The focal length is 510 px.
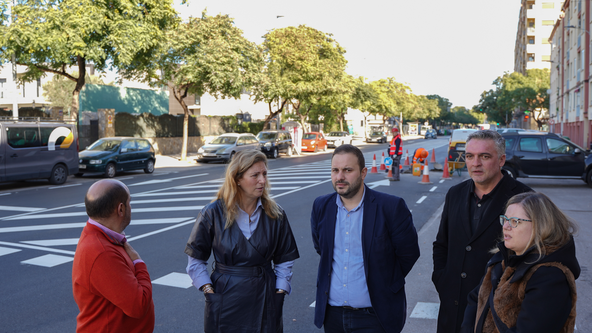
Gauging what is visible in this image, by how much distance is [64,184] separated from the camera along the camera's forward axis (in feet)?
57.2

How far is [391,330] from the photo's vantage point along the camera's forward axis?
9.29 ft

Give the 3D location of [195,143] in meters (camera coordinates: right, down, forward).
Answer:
(-7.34, -1.72, 37.29)

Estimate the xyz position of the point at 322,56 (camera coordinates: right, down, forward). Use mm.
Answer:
(2072, -8730, 40019)

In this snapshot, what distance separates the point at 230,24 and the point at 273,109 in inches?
1265

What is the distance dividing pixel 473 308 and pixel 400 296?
507 mm

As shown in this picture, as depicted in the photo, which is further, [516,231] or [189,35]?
[189,35]

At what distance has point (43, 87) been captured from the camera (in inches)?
1975

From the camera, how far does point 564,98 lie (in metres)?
49.8

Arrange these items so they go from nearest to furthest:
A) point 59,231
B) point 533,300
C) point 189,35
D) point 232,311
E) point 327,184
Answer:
point 533,300 → point 232,311 → point 59,231 → point 327,184 → point 189,35

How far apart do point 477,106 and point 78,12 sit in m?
70.2

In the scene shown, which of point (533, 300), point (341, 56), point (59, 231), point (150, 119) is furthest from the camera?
point (341, 56)

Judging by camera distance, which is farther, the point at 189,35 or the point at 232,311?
the point at 189,35

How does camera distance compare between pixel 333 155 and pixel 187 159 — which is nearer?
pixel 333 155

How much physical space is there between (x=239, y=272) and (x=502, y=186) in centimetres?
162

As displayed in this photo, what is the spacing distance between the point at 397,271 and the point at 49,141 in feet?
54.0

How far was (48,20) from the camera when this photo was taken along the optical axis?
19126mm

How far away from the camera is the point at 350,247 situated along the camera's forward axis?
9.71ft

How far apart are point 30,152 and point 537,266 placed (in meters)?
16.9

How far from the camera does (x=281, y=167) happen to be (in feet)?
79.8

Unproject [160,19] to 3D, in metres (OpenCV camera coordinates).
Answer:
(-6.12, -6.64, 23.01)

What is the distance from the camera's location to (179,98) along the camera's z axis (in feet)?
95.5

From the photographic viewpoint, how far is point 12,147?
51.3ft
